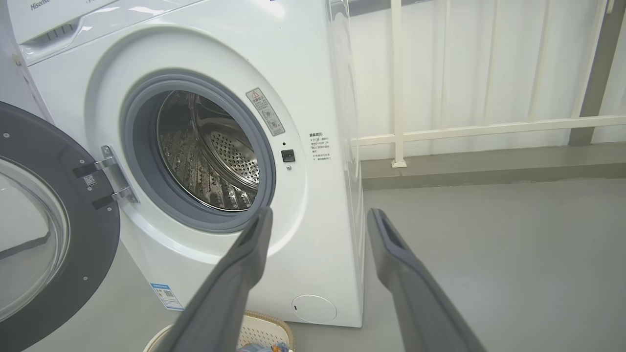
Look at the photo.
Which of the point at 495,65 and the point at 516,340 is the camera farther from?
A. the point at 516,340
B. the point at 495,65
B
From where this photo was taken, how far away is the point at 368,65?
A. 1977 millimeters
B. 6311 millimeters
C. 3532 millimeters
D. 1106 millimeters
D
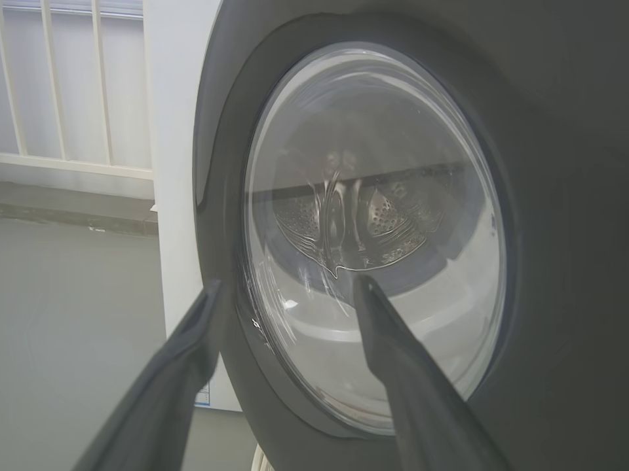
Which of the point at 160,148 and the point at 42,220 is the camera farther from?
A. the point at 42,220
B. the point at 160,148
A
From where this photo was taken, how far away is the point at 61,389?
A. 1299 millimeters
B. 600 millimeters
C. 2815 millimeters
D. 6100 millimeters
B
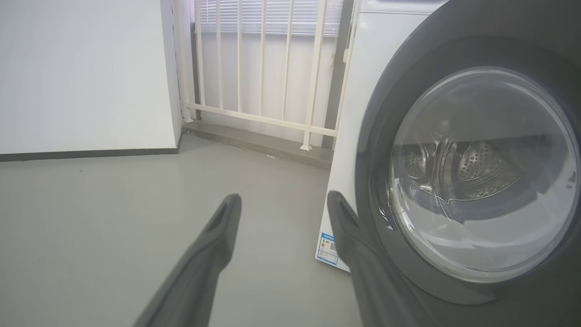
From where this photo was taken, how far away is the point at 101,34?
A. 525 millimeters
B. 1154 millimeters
B
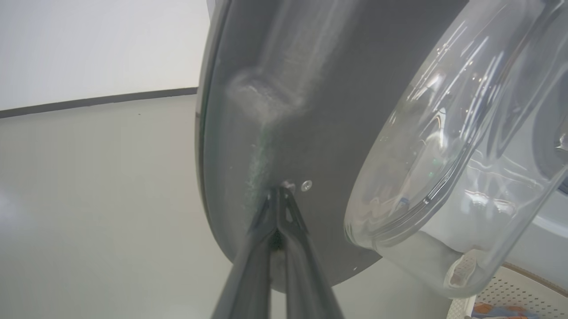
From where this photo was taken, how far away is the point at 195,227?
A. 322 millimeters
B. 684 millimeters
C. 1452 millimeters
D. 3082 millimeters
B
